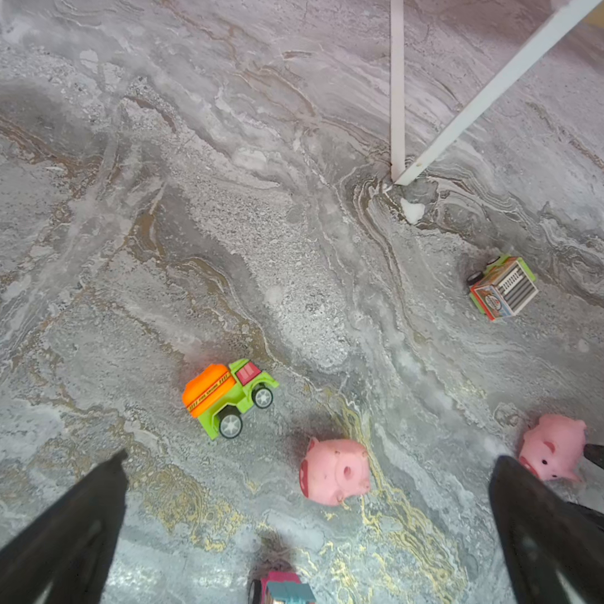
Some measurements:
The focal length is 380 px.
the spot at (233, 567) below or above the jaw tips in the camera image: below
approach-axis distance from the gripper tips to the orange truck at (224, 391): 9.8 centimetres
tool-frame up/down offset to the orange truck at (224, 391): down: 6.9 centimetres
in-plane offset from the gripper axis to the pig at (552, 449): right: 17.4 centimetres and down: 14.3 centimetres
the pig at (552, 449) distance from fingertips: 25.5 centimetres
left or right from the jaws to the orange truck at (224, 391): left
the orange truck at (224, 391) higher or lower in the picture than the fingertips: higher
